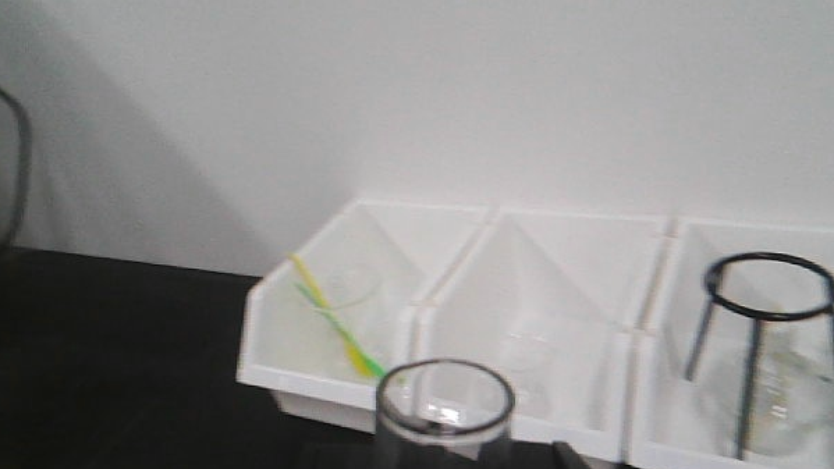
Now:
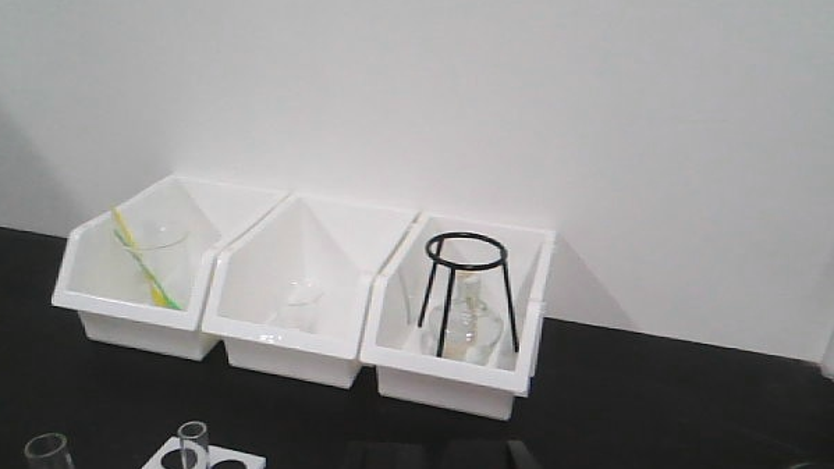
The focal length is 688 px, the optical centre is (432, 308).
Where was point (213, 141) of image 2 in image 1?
[400, 155]
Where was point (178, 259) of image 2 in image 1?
[372, 307]
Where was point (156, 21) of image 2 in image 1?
[324, 19]
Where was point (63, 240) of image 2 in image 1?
[251, 279]
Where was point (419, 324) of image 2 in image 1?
[689, 377]
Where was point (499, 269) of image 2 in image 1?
[822, 307]
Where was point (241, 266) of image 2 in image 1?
[449, 324]
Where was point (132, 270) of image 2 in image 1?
[323, 328]
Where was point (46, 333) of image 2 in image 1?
[238, 407]
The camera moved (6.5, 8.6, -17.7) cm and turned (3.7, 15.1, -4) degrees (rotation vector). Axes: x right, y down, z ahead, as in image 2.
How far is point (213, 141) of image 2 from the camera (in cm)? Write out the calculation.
Same point in image 1: (400, 155)
Lens distortion: small
Without the rotation = (400, 155) rotated by (-3.7, -15.1, 4) degrees = (223, 187)
Parallax in y = 187 − 141 = 46 px
Pixels from centre = 187 − 308 = -121 px
Depth = (focal length × move down − pixels from centre × move ahead) ÷ parallax = (688 × 8.6 − (-121) × (-17.7)) ÷ 46 = (5916.8 − 2141.7) ÷ 46 = 3775.1 ÷ 46 = 82.1 cm
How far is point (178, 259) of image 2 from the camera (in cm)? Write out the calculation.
Same point in image 1: (372, 307)
Lens distortion: small
Without the rotation = (372, 307) rotated by (-3.7, -15.1, 4) degrees = (179, 342)
Parallax in y = 342 − 259 = 83 px
Pixels from centre = 342 − 308 = 34 px
Depth = (focal length × move down − pixels from centre × move ahead) ÷ parallax = (688 × 8.6 − 34 × (-17.7)) ÷ 83 = (5916.8 − (-601.8)) ÷ 83 = 6518.6 ÷ 83 = 78.5 cm
